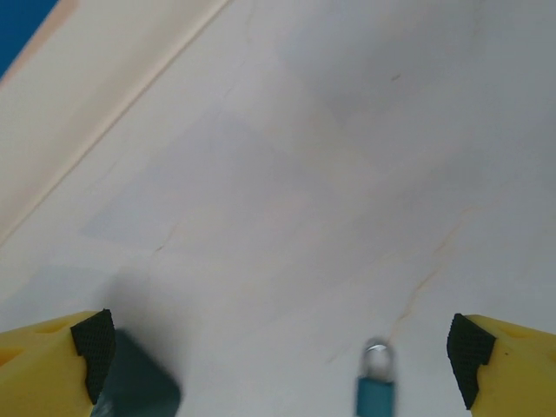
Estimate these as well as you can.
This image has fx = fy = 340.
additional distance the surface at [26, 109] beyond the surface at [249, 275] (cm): 16
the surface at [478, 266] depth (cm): 21
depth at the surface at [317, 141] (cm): 30
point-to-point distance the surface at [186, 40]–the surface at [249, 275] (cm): 35
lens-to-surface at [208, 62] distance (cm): 41
